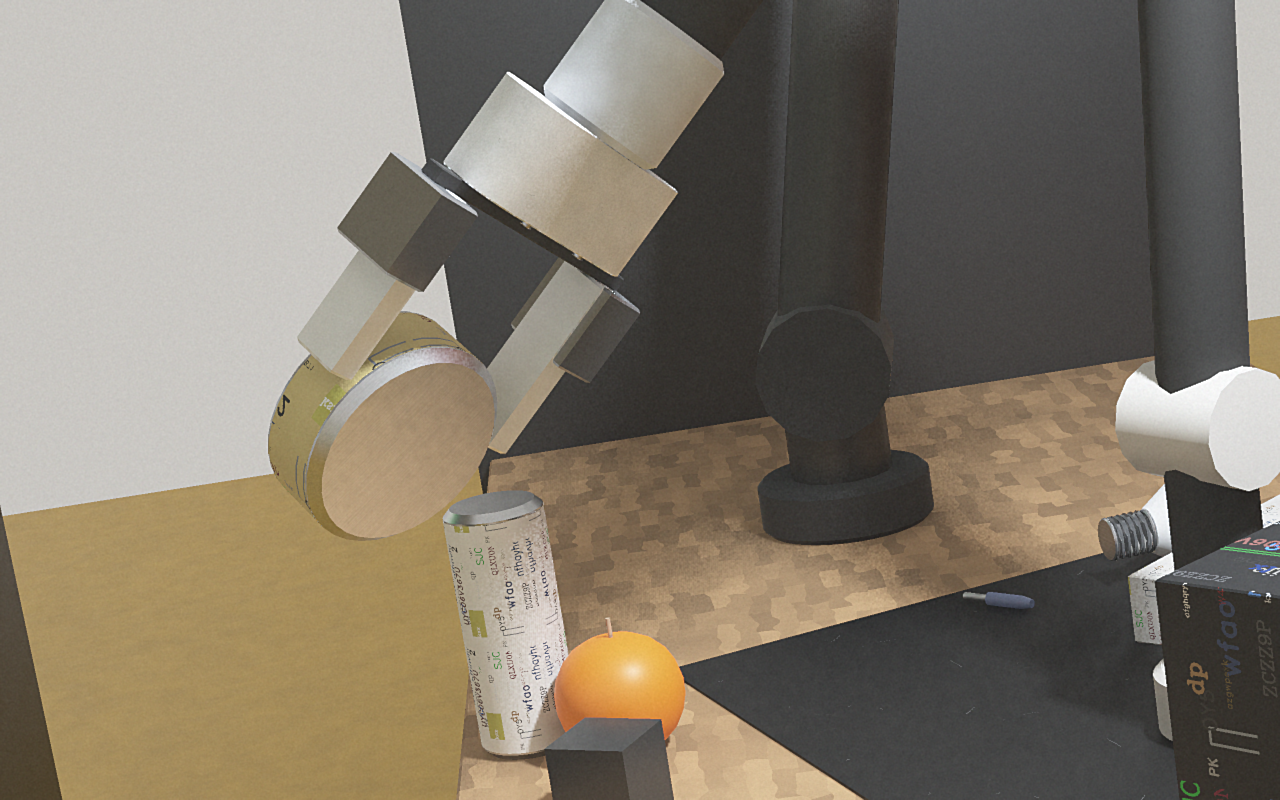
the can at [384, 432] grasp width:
3 inches.
